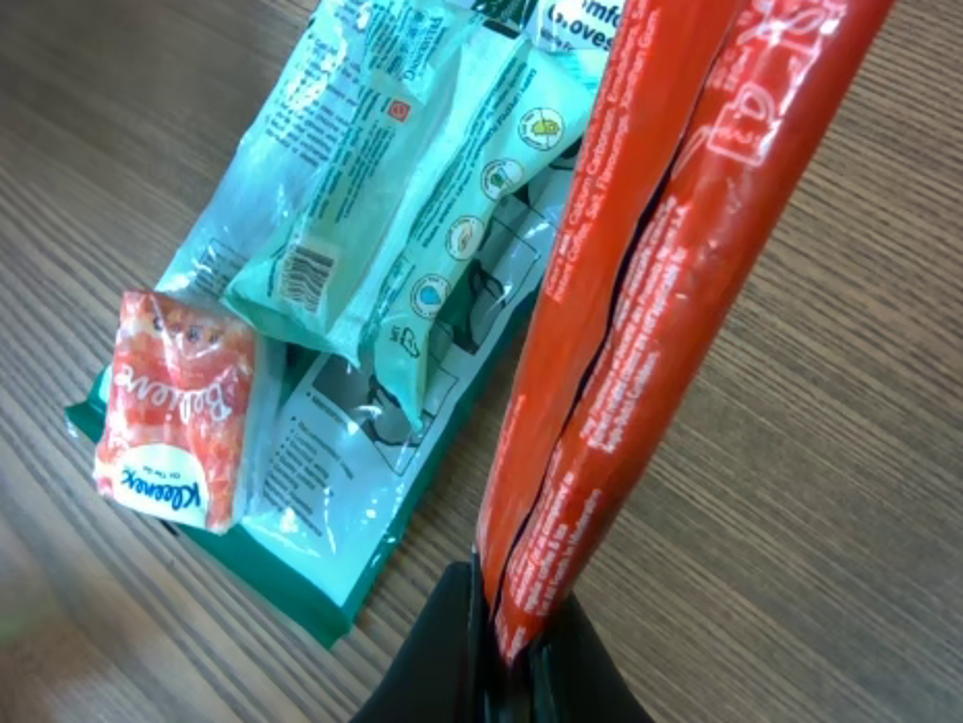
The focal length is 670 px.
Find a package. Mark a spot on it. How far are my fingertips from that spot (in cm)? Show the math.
Where the fingertips would meet: pixel (503, 595), depth ≈ 9.5 cm
Package: pixel (195, 369), depth ≈ 22.0 cm
Forward = object depth − fingertip depth = 22.0 − 9.5 = 12.5 cm
Right of the fingertips ≈ -10.2 cm
Down from the fingertips ≈ -2.8 cm
Distance = √(forward² + right² + down²) = √(12.5² + (-10.2)² + (-2.8)²) = 16.4 cm
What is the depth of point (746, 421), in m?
0.20
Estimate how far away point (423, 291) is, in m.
0.19
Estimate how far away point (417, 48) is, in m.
0.19
